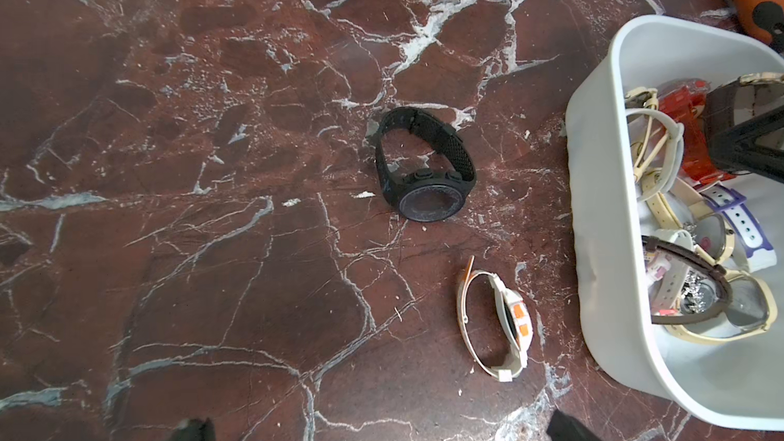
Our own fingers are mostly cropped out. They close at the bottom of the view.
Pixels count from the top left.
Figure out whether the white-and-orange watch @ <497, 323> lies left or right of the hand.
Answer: Right.
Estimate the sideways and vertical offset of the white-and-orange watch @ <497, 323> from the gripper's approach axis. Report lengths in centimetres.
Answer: 8 cm to the right, 7 cm down.
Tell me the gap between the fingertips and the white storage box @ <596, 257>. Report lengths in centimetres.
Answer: 20 cm.
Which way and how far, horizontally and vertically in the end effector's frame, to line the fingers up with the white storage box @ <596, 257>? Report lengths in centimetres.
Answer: 14 cm to the right, 3 cm down.
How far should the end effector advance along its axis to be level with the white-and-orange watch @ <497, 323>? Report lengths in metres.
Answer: 0.13 m.
